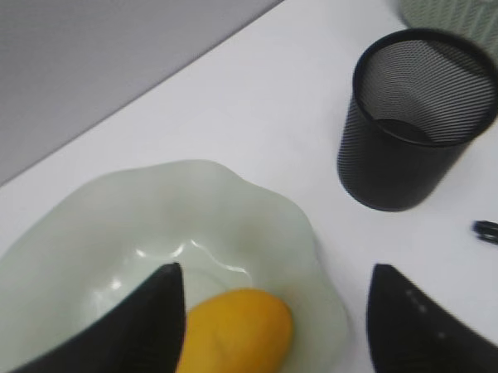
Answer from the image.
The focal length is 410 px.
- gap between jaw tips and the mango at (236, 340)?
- ~118 mm
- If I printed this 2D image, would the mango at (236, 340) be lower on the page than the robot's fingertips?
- yes
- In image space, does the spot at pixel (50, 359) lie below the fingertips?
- yes
